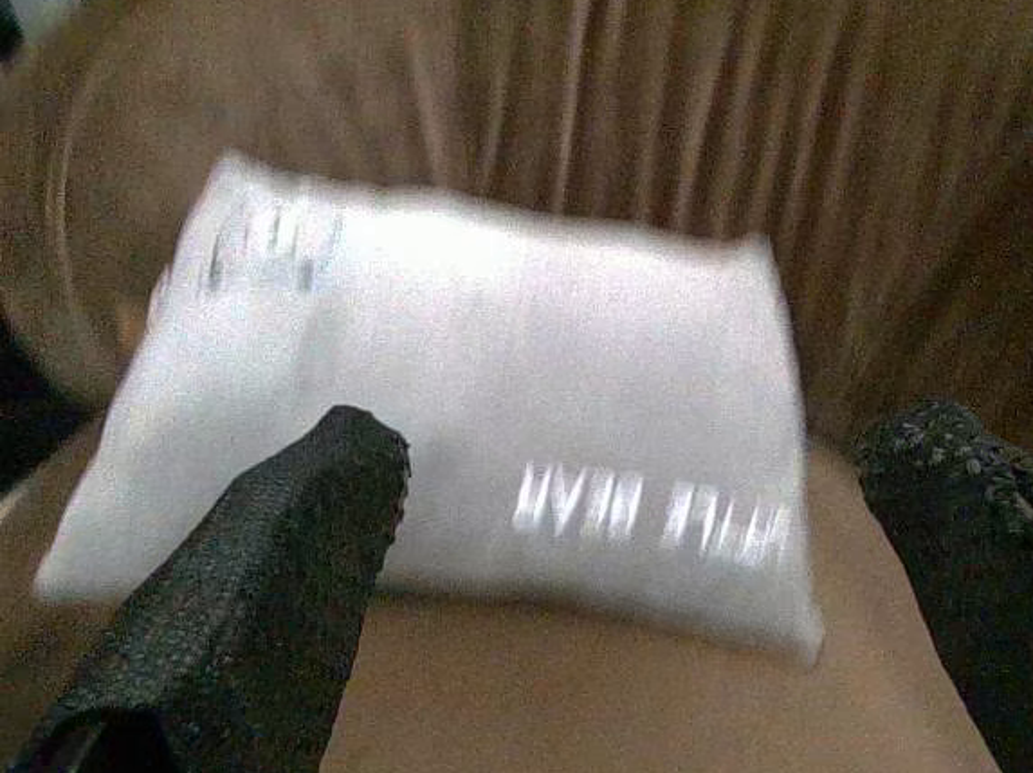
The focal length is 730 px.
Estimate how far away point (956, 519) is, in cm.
8.2
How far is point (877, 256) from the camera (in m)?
0.50
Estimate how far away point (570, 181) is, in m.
0.56
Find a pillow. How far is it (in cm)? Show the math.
Location: (586, 381)
Endpoints: (127, 376), (803, 432)
Span in pixels = √((803 − 127)² + (432 − 376)²) = 678 px
Physical span ≈ 37.5 cm
Depth = focal length × physical span ÷ span in pixels = 730 × 37.5 ÷ 678 = 40.4 cm
